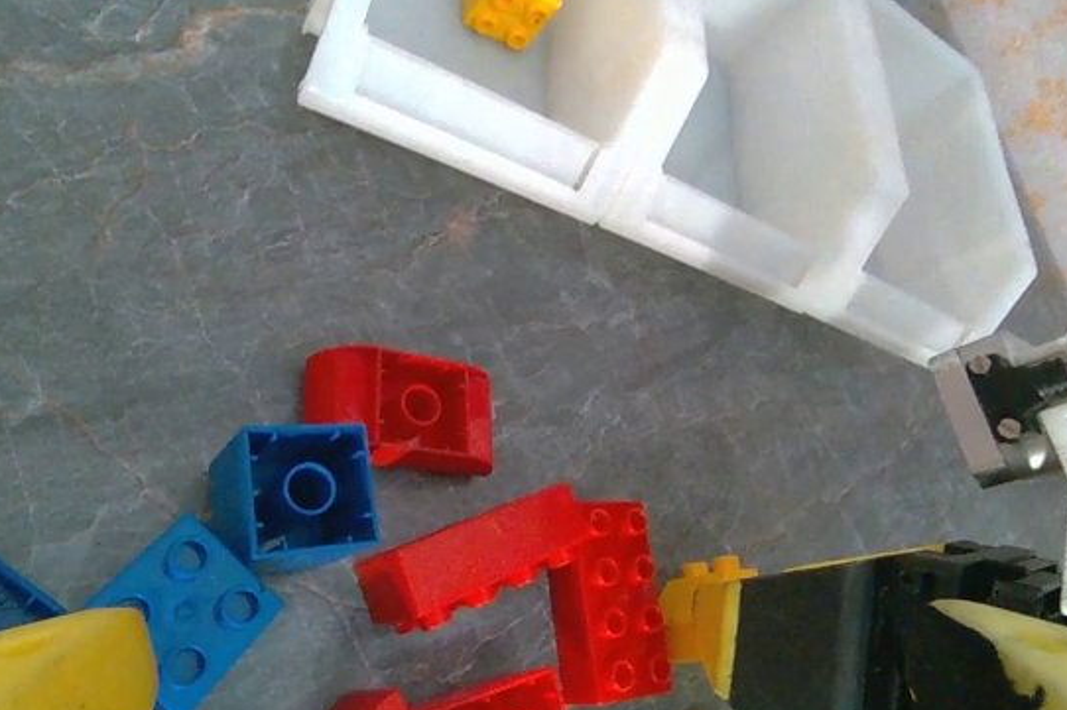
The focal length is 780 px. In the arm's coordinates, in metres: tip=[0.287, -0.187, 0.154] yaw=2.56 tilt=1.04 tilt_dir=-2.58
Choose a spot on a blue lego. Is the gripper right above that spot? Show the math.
Blue lego: pixel (207, 606)
Spot straight below the gripper: (222, 689)
Offset right in the image ≈ -0.016 m
Offset up in the image ≈ 0.015 m
Image right, in the arm's axes = (cos(yaw), sin(yaw)) = (cos(2.56), sin(2.56)) = (-0.836, 0.549)
Image up, in the arm's axes = (-sin(yaw), cos(yaw)) = (-0.549, -0.836)
Move = offset right · image right + offset up · image up = -0.016 · (-0.836, 0.549) + 0.015 · (-0.549, -0.836) = (0.005, -0.021) m
Goal = tip + move = (0.287, -0.187) + (0.005, -0.021) = (0.292, -0.208) m
Length of the move = √(0.005² + (-0.021)²) = 0.022 m
Lined up (within 0.02 m)? 0.022 ≥ 0.02, so no
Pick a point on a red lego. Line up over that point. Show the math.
Red lego: pixel (422, 406)
Spot straight below the gripper: (222, 689)
Offset right in the image ≈ 0.043 m
Offset up in the image ≈ 0.082 m
Image right, in the arm's axes = (cos(yaw), sin(yaw)) = (cos(2.56), sin(2.56)) = (-0.836, 0.549)
Image up, in the arm's axes = (-sin(yaw), cos(yaw)) = (-0.549, -0.836)
Move = offset right · image right + offset up · image up = 0.043 · (-0.836, 0.549) + 0.082 · (-0.549, -0.836) = (-0.081, -0.045) m
Goal = tip + move = (0.287, -0.187) + (-0.081, -0.045) = (0.206, -0.232) m
Length of the move = √((-0.081)² + (-0.045)²) = 0.093 m
Lined up already (within 0.02 m)? 0.093 ≥ 0.02, so no
